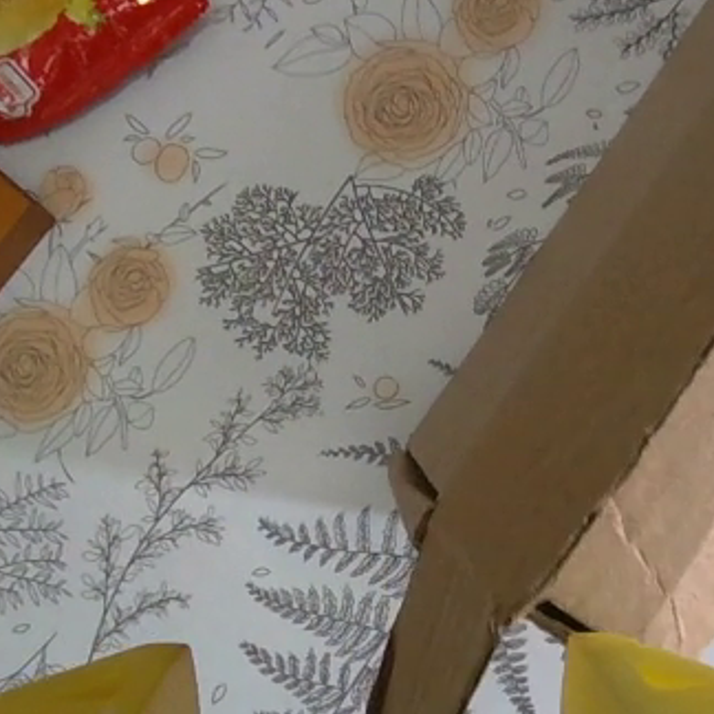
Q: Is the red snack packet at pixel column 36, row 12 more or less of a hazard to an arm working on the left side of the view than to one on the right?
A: more
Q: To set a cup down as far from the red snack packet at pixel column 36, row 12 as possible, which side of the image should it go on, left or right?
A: right
